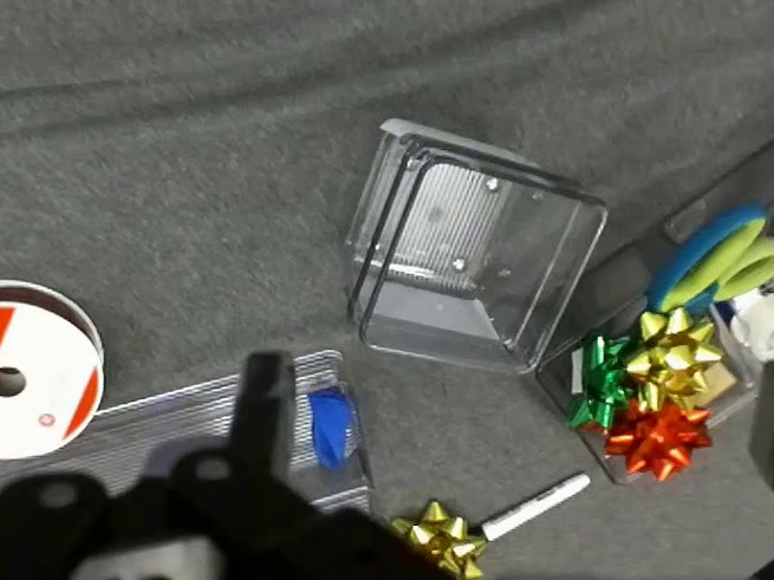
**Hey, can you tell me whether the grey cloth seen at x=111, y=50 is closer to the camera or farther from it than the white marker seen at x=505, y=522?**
Closer.

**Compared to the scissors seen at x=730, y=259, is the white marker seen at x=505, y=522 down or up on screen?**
Down.

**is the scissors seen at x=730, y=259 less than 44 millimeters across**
No.

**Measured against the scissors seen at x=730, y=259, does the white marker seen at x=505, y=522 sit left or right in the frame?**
Left.

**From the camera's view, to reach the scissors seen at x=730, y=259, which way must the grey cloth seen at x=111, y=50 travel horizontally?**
Right.

